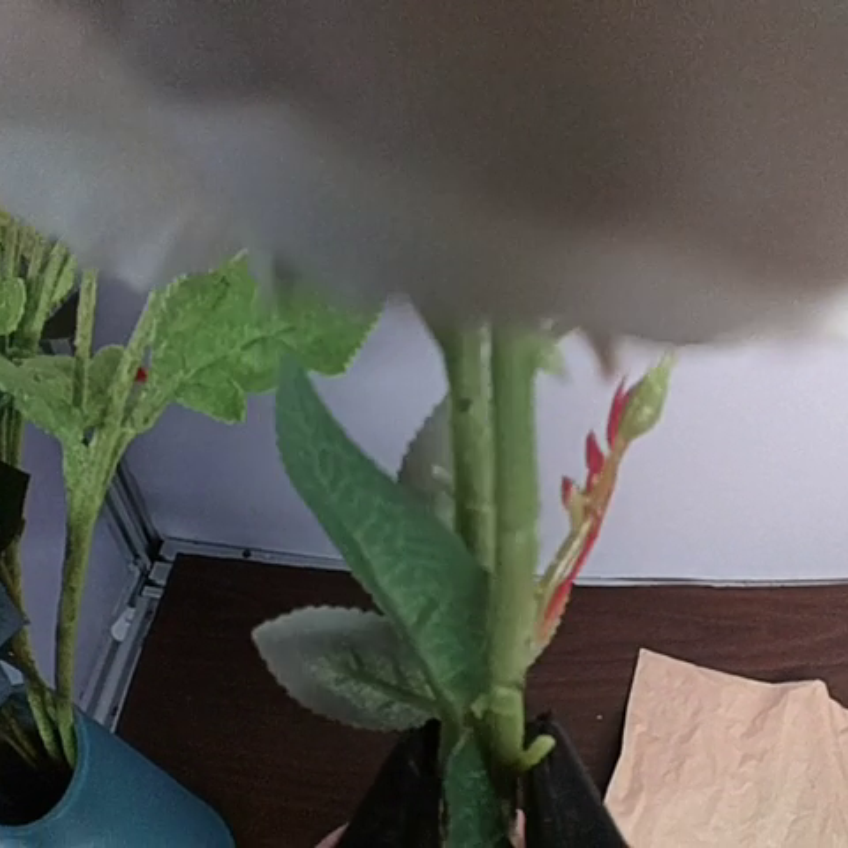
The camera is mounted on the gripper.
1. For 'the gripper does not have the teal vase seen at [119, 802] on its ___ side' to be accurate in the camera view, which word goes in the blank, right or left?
Right
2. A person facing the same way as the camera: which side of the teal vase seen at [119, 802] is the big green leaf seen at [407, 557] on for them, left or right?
Right
